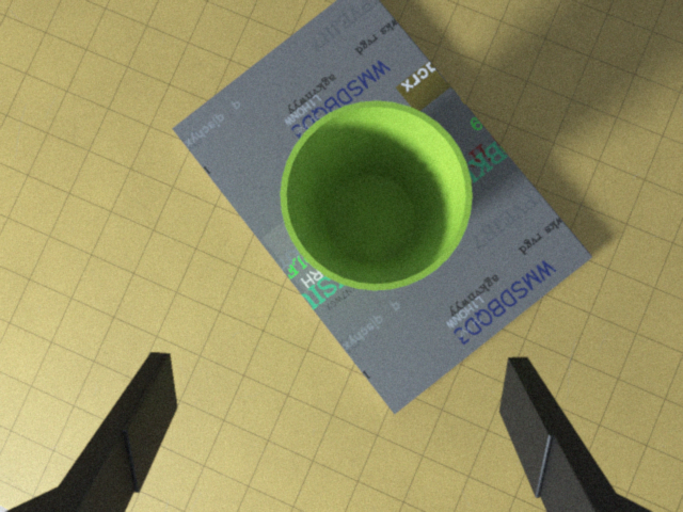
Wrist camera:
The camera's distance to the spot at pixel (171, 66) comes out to 34.7cm.
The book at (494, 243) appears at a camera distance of 32.2cm.
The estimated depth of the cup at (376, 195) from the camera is 32.2cm.
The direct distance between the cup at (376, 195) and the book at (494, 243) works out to 8.1cm.
